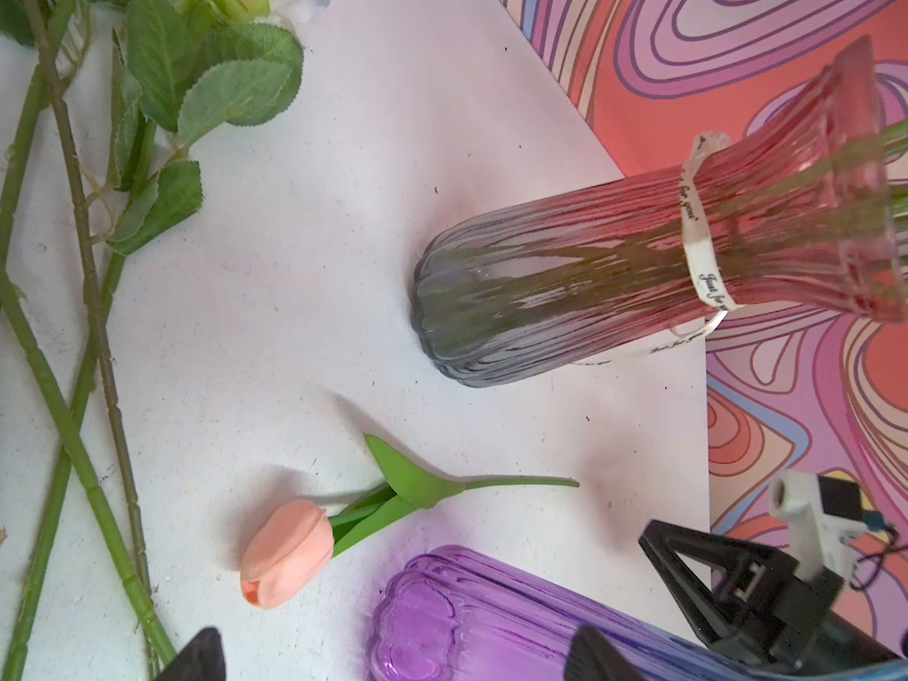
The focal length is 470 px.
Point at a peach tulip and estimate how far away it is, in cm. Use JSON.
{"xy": [286, 552], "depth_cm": 20.0}
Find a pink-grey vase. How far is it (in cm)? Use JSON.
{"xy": [591, 272], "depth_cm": 22.6}
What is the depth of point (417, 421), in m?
0.299
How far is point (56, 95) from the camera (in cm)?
17.9
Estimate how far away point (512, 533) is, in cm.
35.5
